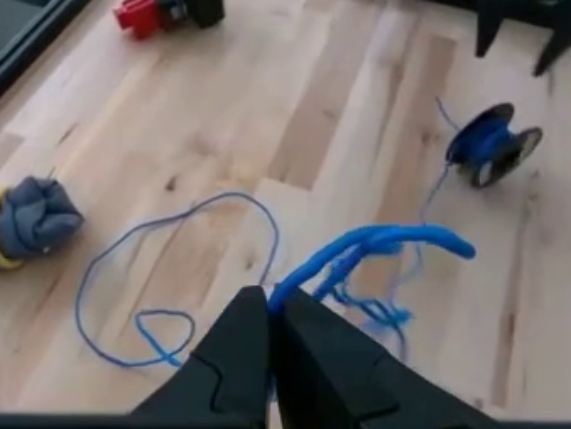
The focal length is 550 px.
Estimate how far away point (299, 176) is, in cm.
48.2
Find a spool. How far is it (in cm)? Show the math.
Position in the image: (489, 151)
Edges: (469, 121), (516, 168)
Size in pixels = √((516 − 469)² + (168 − 121)²) = 66 px
Real size ≈ 5.5 cm
Depth = focal length × real size ÷ size in pixels = 550 × 5.5 ÷ 66 = 45.8 cm
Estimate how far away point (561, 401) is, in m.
0.366
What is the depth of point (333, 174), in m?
0.483
